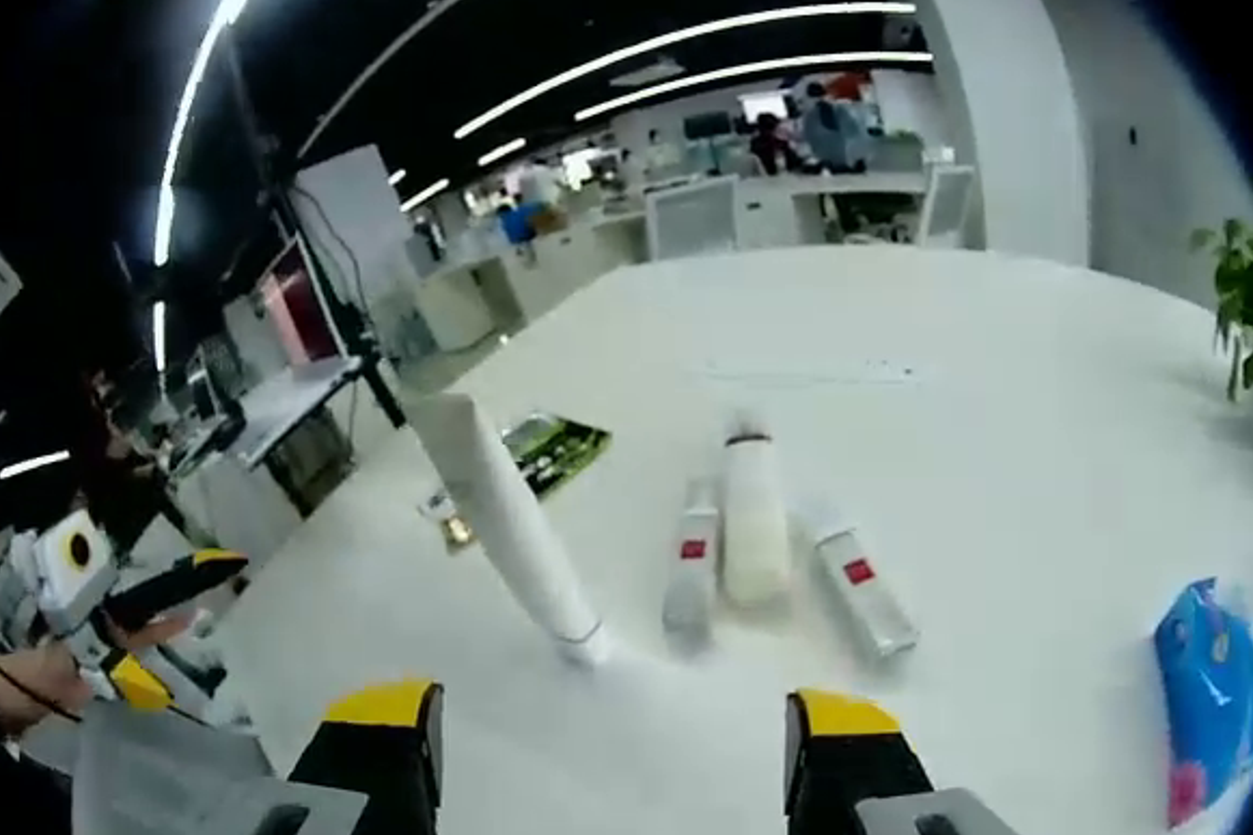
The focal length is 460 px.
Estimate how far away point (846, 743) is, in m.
0.07
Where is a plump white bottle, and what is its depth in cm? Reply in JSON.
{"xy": [753, 518], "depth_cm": 26.8}
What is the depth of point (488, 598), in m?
0.34
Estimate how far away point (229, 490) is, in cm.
137.0
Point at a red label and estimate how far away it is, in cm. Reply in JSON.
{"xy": [859, 572], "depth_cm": 21.8}
